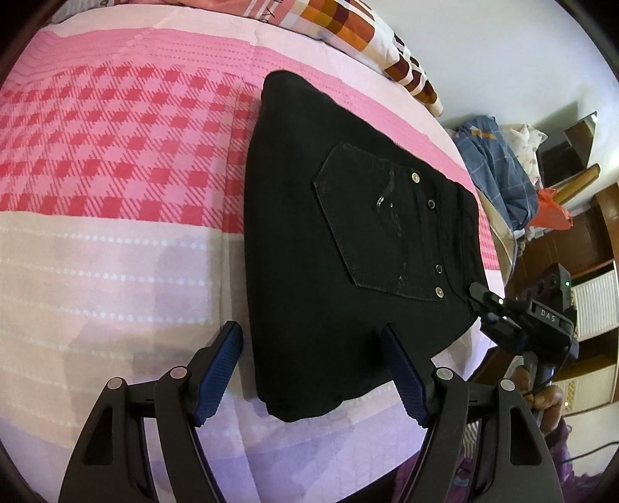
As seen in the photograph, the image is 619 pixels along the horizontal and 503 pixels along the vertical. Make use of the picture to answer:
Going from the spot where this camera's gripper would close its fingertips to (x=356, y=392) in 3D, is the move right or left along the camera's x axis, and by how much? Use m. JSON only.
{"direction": "right", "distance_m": 0.027}

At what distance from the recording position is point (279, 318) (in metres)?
0.112

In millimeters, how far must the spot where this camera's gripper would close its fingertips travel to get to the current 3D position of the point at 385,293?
57

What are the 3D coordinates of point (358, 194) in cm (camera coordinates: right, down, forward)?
(3.5, -4.8, 16.2)

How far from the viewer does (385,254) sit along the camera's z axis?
0.532 feet

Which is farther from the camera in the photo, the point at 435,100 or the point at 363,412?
the point at 435,100

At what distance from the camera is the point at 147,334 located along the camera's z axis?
9.4cm

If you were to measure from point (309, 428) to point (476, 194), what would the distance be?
0.661 metres

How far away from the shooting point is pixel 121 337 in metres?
0.085

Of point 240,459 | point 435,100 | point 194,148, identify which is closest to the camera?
point 240,459

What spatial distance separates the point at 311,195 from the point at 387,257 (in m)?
0.070

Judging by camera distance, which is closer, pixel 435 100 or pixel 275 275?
pixel 275 275

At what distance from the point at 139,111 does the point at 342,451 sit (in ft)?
0.937

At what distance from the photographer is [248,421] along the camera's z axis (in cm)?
10.3

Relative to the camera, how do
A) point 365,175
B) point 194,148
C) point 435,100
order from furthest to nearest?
point 435,100, point 365,175, point 194,148

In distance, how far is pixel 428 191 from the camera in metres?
0.213

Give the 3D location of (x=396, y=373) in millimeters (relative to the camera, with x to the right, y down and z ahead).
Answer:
(38, 49, 90)

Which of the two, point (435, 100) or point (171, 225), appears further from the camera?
point (435, 100)

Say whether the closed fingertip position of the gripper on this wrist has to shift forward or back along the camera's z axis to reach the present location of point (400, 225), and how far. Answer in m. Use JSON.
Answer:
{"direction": "forward", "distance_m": 0.051}

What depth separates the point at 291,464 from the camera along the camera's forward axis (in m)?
0.102

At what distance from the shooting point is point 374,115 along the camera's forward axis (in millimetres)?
301

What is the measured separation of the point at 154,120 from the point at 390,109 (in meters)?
0.395

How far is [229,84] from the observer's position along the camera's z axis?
0.169 meters

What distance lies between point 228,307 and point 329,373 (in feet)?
0.209

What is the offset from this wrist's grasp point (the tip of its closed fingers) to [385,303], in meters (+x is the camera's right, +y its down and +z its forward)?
(0.050, -0.007, 0.019)

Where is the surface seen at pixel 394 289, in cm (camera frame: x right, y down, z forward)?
(6.0, 2.0, 15.9)

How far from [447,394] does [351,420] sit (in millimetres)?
107
